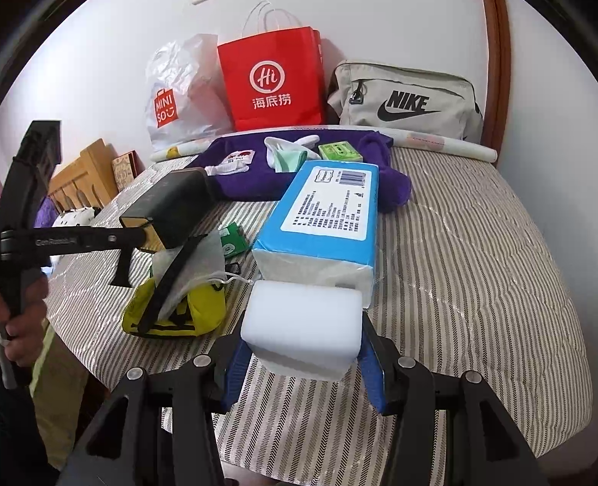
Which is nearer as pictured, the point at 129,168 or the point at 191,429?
the point at 191,429

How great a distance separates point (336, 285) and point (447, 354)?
0.356 ft

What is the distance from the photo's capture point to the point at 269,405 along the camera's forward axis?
13.8cm

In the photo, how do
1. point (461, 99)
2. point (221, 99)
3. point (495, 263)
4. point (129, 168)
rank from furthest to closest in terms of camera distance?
1. point (129, 168)
2. point (221, 99)
3. point (461, 99)
4. point (495, 263)

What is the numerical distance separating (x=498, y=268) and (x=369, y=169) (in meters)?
0.189

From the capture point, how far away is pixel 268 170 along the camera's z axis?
0.379 m

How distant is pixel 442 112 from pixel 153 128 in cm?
72.4

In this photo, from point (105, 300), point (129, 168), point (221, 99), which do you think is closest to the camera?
point (105, 300)

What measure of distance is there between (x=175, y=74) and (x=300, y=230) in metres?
0.582

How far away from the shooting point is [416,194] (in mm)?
304

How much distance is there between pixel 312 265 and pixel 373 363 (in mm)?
92

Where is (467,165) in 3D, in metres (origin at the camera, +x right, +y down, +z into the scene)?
(0.343, -0.165, 0.373)

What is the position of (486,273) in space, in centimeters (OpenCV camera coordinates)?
(20.0, 2.9, 19.0)

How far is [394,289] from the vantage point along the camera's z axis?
0.640 ft

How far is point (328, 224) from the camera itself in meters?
0.176

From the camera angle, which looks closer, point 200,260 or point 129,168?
point 200,260

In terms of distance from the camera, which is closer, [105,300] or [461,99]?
[105,300]

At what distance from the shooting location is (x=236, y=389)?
70 mm

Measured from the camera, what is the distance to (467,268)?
198 millimetres

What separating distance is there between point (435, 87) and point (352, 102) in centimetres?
19.6

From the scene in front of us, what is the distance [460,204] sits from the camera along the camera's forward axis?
27.8 centimetres

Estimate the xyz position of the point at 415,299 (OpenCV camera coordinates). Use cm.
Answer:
(10.3, 4.9, 18.5)

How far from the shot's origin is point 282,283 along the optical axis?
103mm
